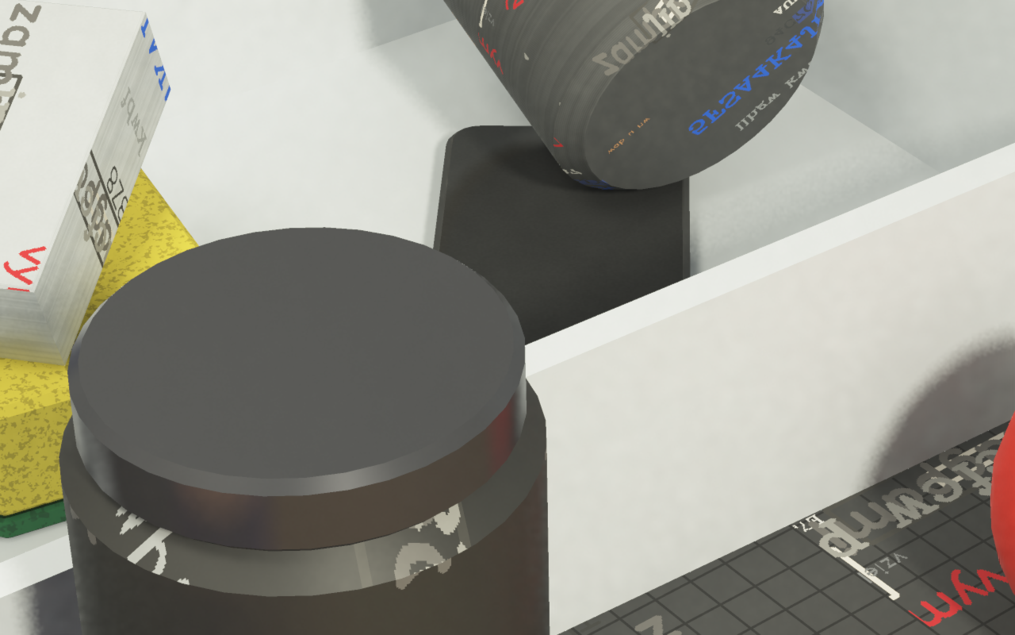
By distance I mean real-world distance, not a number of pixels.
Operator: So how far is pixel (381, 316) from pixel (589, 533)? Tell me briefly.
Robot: The distance separating pixel (381, 316) and pixel (589, 533) is roughly 6 inches.
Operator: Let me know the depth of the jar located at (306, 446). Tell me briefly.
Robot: The depth at the jar located at (306, 446) is 18 inches.
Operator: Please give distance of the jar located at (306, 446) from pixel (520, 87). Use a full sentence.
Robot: The estimated distance from pixel (520, 87) to the jar located at (306, 446) is 12 inches.
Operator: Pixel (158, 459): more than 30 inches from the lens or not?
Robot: no
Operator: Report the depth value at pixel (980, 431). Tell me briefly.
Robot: The z-distance from the camera to pixel (980, 431) is 28 inches.
